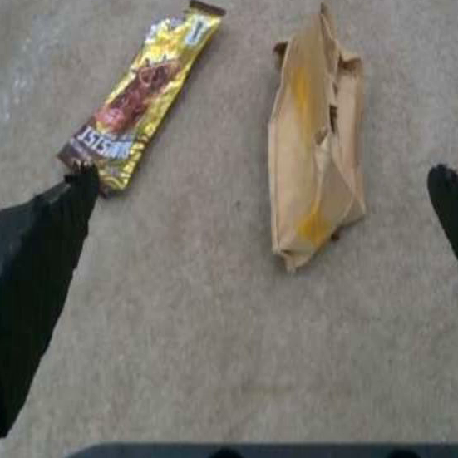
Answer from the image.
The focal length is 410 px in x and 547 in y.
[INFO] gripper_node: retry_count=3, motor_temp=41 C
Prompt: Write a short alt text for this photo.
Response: A yellow and brown snack wrapper and a crumpled tan packet lie on a grey-beige surface, seen between dark gripper fingers.

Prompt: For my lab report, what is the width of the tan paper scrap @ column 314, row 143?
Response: 9.1 cm.

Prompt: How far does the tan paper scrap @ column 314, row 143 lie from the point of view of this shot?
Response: 31.4 cm.

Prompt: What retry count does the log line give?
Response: 3

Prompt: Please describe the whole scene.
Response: Two pieces of litter lie on a plain grey-beige surface: a shiny yellow and brown snack wrapper on the left and a crumpled tan packet with yellow marks on the right. Dark gripper fingers come in from the left and right edges, and a dark bar runs along the bottom.

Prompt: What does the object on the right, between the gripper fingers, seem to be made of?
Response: Brown paper or thin card

